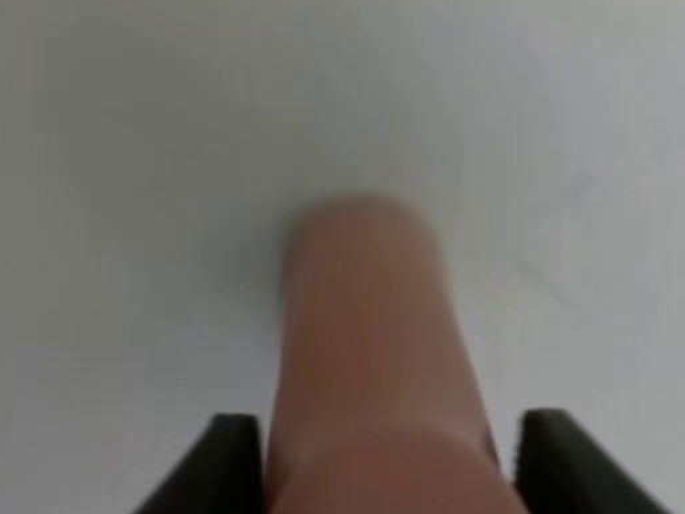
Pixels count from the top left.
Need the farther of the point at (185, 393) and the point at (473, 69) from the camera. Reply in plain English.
Looks like the point at (185, 393).
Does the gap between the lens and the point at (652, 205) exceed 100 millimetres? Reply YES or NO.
YES
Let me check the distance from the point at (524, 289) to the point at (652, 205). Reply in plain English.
Around 26 millimetres, point to point.
